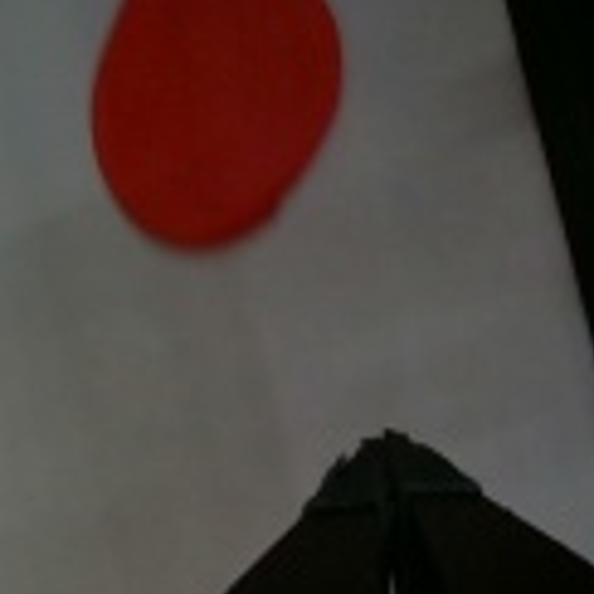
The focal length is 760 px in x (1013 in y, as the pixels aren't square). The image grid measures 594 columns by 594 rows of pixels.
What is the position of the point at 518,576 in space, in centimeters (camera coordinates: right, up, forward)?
(2.6, -2.5, 8.7)

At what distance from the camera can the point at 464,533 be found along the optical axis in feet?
0.325

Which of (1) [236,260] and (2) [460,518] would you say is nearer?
(2) [460,518]

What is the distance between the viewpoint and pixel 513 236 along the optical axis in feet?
0.904

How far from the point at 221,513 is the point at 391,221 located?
10.3 centimetres

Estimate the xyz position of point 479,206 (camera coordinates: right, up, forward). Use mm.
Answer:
(67, 24, 279)

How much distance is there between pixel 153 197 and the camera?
29.6 cm

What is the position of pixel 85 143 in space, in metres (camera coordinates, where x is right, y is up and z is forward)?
(-0.082, 0.044, 0.305)

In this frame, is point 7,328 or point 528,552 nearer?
point 528,552

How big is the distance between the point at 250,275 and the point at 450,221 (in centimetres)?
7.5

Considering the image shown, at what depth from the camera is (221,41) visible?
29.9 cm

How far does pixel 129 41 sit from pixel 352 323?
12.0 centimetres

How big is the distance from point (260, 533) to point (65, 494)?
2.99 inches

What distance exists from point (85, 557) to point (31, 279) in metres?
0.083

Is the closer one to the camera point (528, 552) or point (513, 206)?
point (528, 552)

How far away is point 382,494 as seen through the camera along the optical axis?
116 millimetres

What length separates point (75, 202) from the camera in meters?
0.303

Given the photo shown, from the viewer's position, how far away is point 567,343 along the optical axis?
0.268 meters

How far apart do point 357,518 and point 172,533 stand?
0.189 m

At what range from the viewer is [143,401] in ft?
0.952

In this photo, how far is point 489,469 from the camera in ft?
0.876
